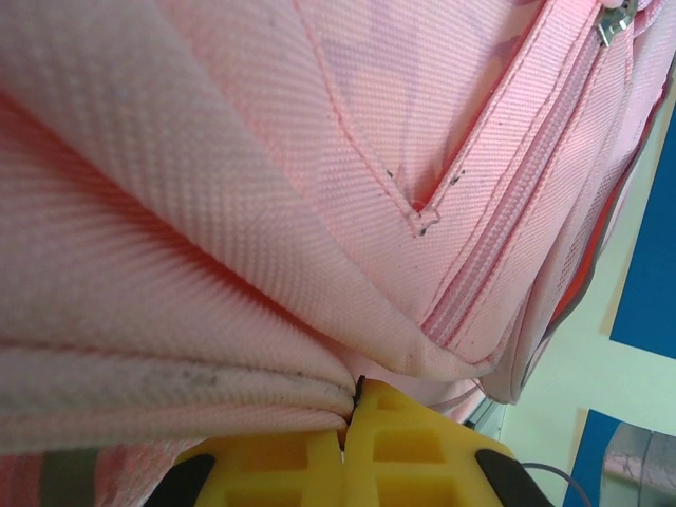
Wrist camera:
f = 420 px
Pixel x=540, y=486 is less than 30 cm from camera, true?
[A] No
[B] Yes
A
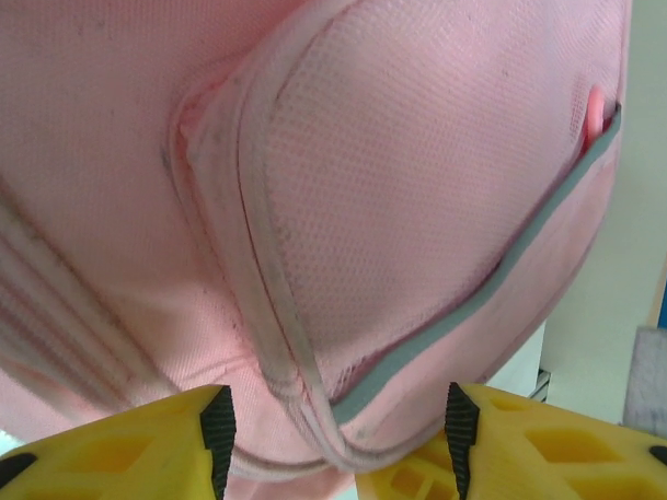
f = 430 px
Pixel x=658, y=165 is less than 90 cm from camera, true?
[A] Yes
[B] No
A
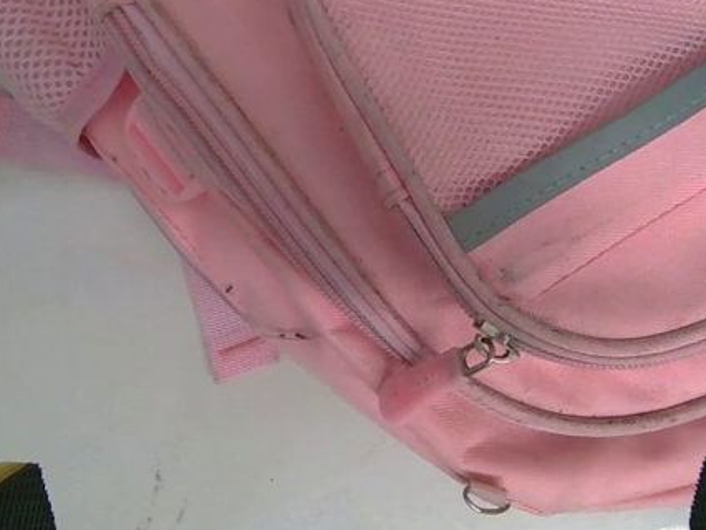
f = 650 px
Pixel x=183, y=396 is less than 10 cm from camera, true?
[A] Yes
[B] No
B
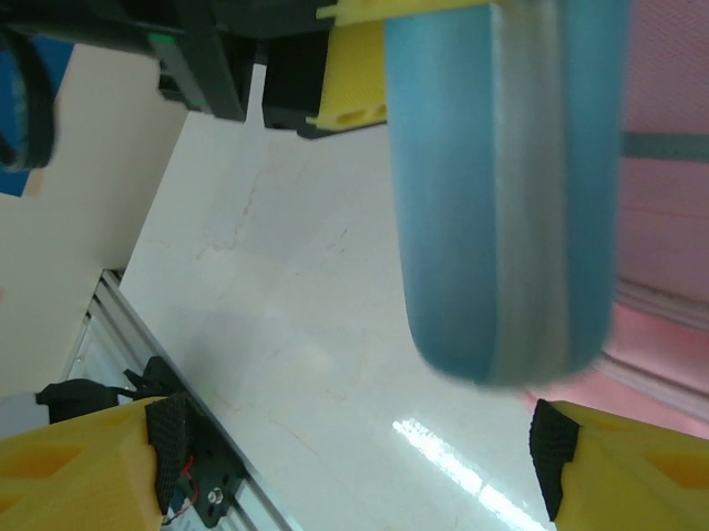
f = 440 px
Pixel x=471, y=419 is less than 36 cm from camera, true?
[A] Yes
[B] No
A
